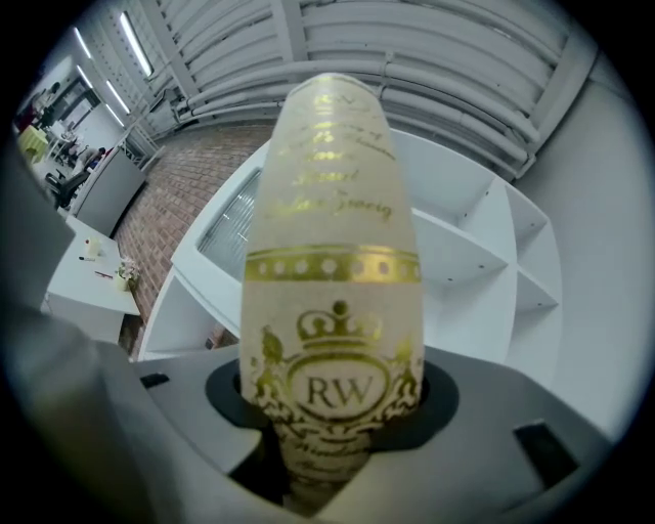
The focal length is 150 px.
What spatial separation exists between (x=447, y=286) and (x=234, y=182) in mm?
683

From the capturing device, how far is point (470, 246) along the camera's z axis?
0.254 meters

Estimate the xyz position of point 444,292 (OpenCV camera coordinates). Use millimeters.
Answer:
(383, 106, 433)

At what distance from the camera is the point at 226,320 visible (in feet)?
0.741

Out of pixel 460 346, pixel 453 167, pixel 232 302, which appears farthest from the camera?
pixel 453 167

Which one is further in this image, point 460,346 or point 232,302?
point 460,346

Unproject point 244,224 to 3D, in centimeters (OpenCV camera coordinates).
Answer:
(-17.0, -7.1, 28.5)

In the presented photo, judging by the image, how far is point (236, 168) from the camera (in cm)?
85.6

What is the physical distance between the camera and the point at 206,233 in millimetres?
287

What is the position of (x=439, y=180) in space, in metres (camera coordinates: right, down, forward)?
(0.388, -0.278, 0.436)

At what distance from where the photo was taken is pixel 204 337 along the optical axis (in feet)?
1.362

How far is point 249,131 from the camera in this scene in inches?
41.61

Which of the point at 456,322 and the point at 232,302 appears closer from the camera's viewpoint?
the point at 232,302

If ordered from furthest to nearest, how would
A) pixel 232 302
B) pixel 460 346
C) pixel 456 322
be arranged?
pixel 456 322 → pixel 460 346 → pixel 232 302

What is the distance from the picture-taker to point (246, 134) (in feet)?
3.410

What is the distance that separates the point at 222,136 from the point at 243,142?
0.461 meters

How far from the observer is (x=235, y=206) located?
0.307m

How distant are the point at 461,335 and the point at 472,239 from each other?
0.768 feet

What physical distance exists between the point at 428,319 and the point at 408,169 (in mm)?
511

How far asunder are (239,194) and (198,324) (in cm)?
41.4

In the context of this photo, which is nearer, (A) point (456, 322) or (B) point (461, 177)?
(A) point (456, 322)

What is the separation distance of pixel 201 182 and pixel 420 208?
4.475 ft

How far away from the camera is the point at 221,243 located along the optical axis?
0.275 meters
